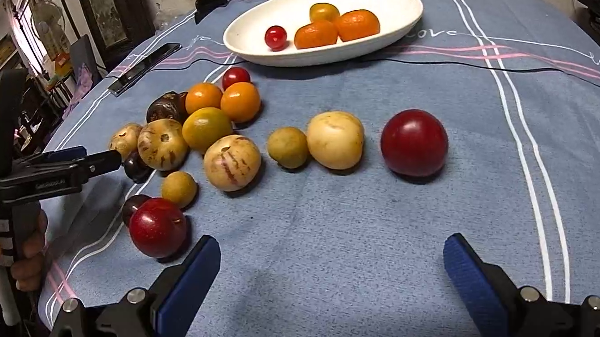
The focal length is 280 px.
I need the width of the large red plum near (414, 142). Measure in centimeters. Side to side, the width of the large red plum near (414, 142) is about 3.9 cm.
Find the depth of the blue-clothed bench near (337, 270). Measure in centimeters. In camera coordinates, the blue-clothed bench near (337, 270) has a depth of 13.3 cm.
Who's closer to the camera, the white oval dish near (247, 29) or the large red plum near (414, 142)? Of the white oval dish near (247, 29) and the large red plum near (414, 142), nearest the camera position is the large red plum.
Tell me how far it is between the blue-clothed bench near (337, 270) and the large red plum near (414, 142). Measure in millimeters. Between the blue-clothed bench near (337, 270) and the large red plum near (414, 142), the distance is 78 mm.
